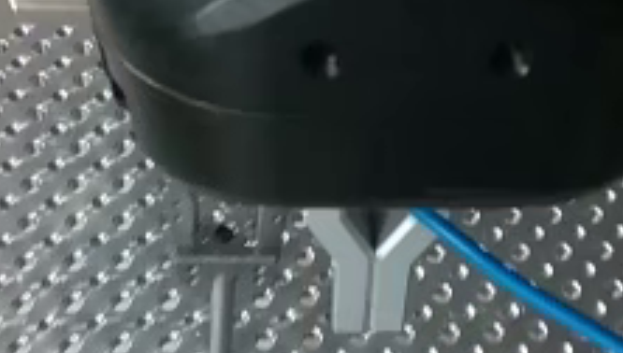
Estimate the distance between the camera and the spot at 51,1. Report lengths in centimetres. -> 44 cm.
Is the spot at 7,4 out past 30 cm from the camera? Write 1 for yes and 0 for no. -> 1
Is the spot at 489,245 less than 31 cm out from the lens? Write 1 for yes and 0 for no. -> 0
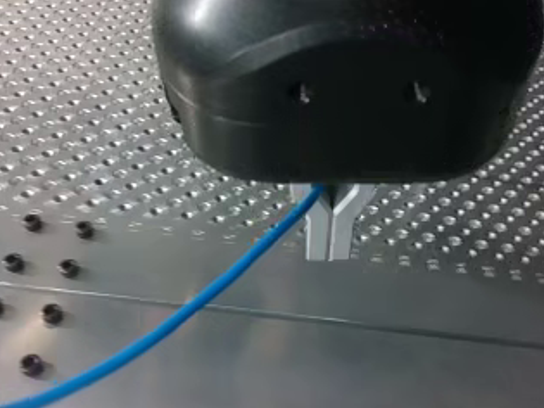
Estimate the distance between the camera and the spot at 30,80. Report lengths in centimetres. -> 42 cm.
Is the spot at 92,66 out past 20 cm from the camera? Write 1 for yes and 0 for no. -> 1
Is the spot at 54,329 less than 60 cm out from the lens? Write 1 for yes and 0 for no. -> 1
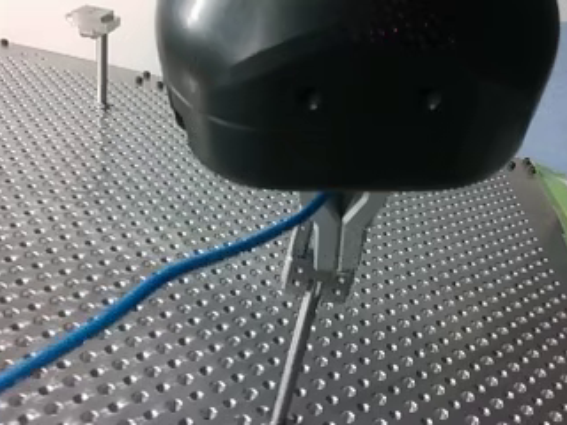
Estimate the distance between the camera and the spot at 6,75. Report lengths in centimetres. -> 69 cm.
Is the spot at 13,176 out past 40 cm from the camera? Write 1 for yes and 0 for no. -> 1
Is the spot at 254,259 less than 28 cm out from the lens? Write 1 for yes and 0 for no. -> 0
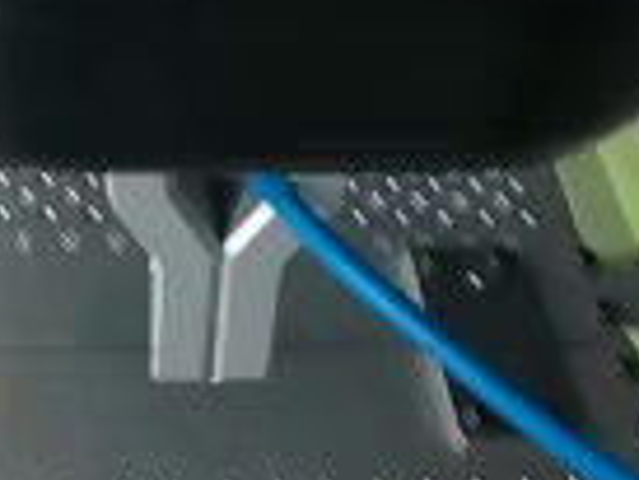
Estimate the distance between the camera and the spot at 53,272. Report lengths in centimetres. -> 58 cm.
Is the spot at 95,207 out past 100 cm from the camera? Write 1 for yes and 0 for no. -> 0
Is the spot at 534,463 less than 30 cm out from the lens? Write 1 for yes and 0 for no. -> 0
